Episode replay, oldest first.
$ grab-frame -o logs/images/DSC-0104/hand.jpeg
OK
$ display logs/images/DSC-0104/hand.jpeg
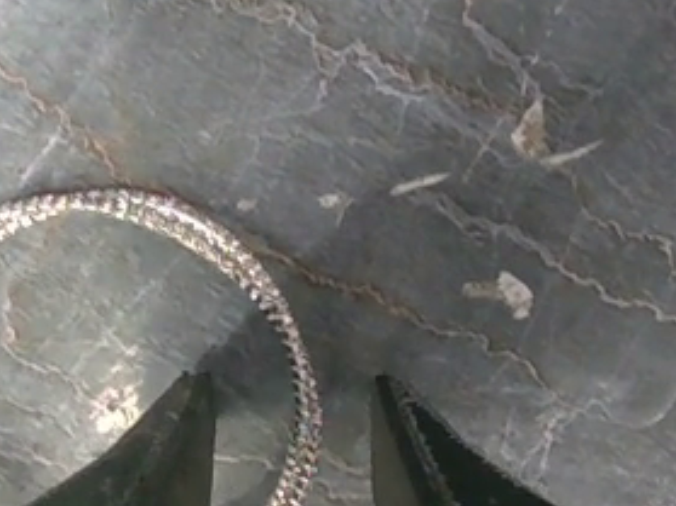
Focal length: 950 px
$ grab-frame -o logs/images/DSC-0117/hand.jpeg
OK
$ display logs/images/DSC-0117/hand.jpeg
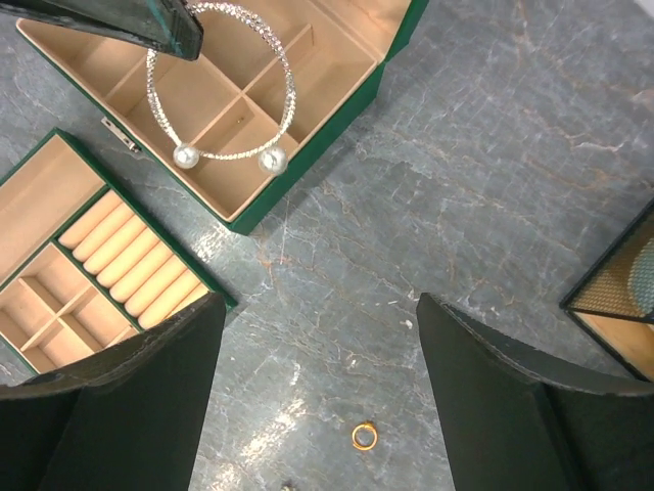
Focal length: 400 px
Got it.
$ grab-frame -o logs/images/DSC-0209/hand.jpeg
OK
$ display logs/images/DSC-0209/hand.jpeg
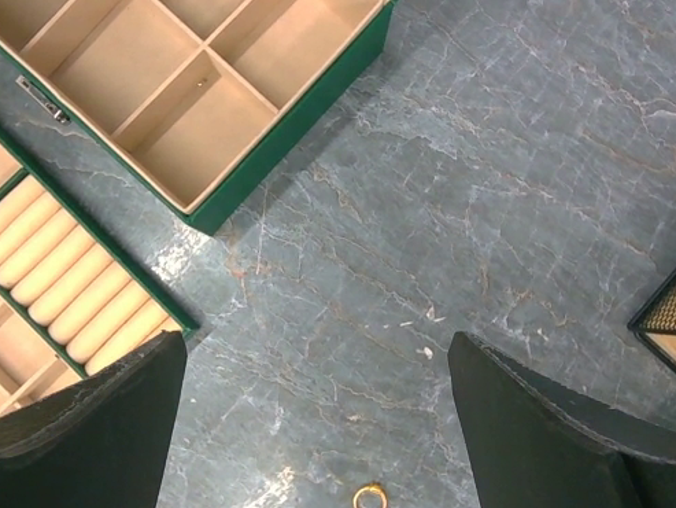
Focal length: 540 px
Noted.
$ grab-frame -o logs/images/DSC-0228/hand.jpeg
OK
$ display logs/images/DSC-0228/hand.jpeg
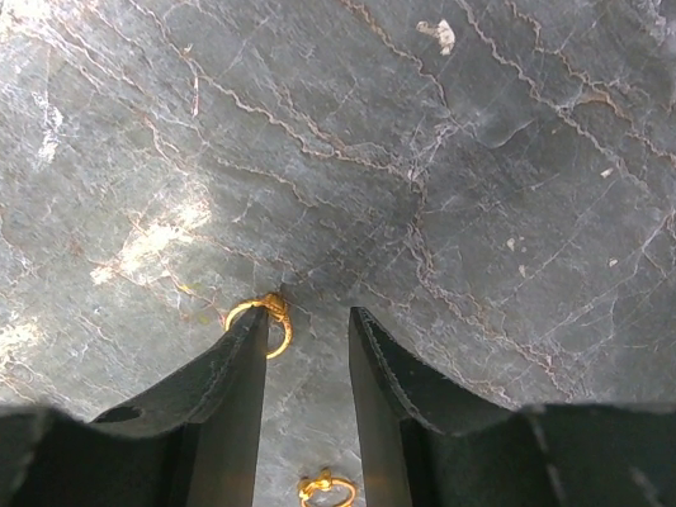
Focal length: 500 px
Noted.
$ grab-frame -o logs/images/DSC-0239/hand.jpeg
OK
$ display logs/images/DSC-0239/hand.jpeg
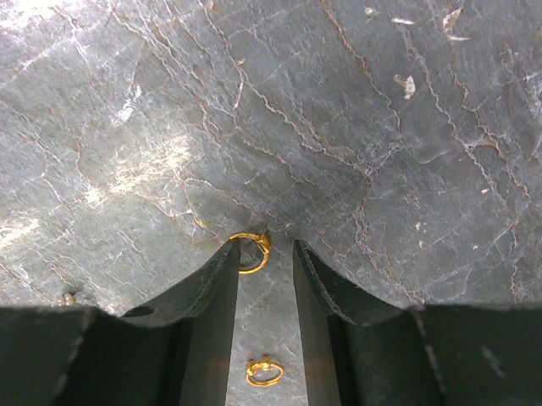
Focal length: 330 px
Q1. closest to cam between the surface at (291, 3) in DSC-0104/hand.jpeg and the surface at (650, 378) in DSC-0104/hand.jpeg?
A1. the surface at (291, 3) in DSC-0104/hand.jpeg

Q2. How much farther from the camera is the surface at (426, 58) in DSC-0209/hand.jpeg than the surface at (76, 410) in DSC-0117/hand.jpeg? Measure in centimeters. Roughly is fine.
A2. 30 centimetres

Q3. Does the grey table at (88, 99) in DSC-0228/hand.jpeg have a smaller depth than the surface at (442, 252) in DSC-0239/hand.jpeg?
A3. yes

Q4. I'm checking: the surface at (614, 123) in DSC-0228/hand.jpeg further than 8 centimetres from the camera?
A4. yes

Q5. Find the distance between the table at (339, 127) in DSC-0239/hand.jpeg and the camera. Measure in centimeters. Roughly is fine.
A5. around 13 centimetres

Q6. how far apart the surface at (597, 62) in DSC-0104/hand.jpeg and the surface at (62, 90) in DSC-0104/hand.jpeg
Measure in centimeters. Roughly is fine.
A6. around 8 centimetres

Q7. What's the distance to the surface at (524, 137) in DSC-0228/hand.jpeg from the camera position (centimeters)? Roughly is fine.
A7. around 14 centimetres

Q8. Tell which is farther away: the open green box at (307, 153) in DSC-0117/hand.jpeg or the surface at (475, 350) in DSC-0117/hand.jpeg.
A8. the open green box at (307, 153) in DSC-0117/hand.jpeg

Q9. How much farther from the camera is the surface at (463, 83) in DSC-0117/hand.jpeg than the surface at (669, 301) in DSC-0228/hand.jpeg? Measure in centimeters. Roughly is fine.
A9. 19 centimetres

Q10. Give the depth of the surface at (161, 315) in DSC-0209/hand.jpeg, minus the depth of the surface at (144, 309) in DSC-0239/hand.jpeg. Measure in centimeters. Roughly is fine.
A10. 25 centimetres

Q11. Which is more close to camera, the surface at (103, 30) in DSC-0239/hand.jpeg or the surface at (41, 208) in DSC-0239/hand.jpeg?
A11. the surface at (103, 30) in DSC-0239/hand.jpeg

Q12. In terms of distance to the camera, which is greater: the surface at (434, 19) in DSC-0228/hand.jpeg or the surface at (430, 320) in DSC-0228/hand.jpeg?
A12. the surface at (430, 320) in DSC-0228/hand.jpeg

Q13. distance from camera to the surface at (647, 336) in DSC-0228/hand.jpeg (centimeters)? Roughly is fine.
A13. around 17 centimetres

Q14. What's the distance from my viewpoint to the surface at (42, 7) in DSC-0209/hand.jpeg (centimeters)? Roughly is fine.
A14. around 36 centimetres

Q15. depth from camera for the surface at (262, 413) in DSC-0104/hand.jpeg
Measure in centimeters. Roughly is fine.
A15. around 15 centimetres

